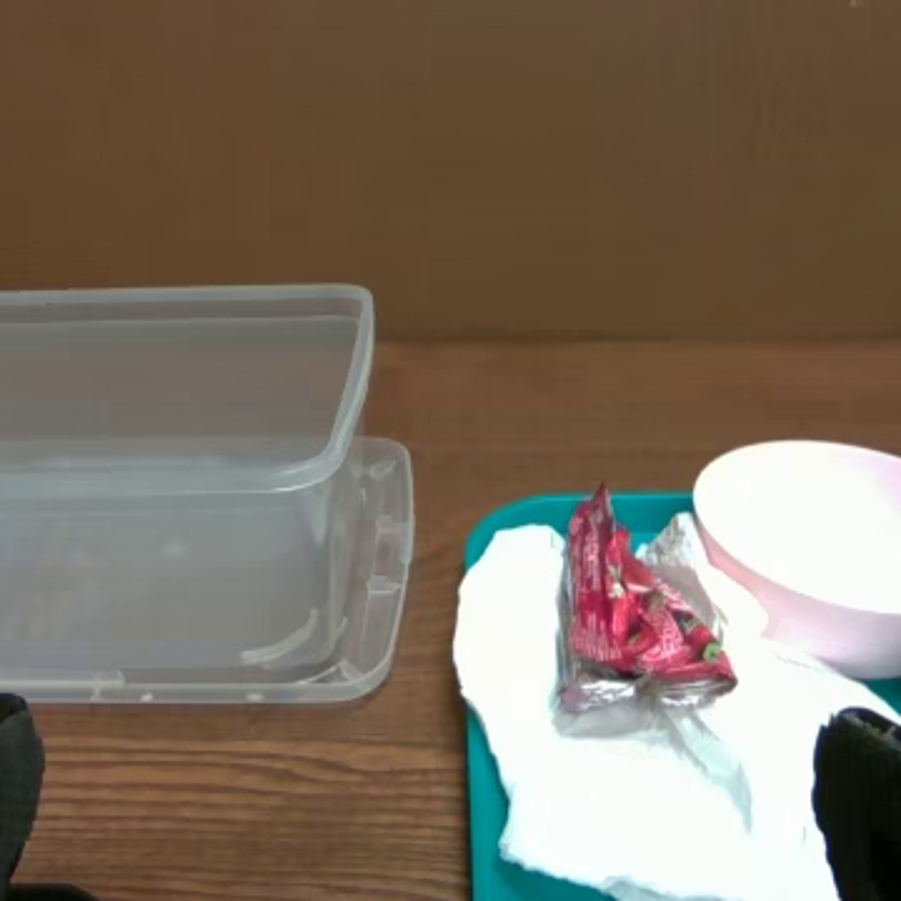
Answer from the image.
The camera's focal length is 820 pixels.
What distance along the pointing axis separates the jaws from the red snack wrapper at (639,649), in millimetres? 167 mm.
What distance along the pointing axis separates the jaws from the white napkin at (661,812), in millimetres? 108 mm.
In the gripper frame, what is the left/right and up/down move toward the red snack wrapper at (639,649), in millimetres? 76 mm to the right, 124 mm down.
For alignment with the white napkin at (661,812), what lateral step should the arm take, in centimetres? 7.2 cm to the right.
